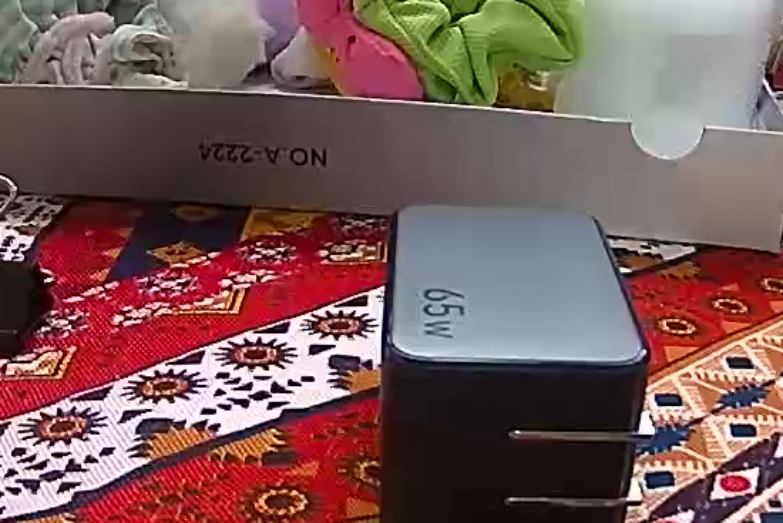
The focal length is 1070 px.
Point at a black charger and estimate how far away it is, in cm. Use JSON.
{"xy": [507, 391], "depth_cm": 16.0}
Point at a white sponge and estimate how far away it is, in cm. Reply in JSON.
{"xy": [664, 56], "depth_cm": 29.9}
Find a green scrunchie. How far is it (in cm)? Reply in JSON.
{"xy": [457, 6], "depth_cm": 32.8}
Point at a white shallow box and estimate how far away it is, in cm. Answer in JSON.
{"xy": [315, 151], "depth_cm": 28.7}
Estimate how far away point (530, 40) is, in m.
0.300
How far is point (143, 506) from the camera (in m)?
0.180
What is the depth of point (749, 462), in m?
0.198
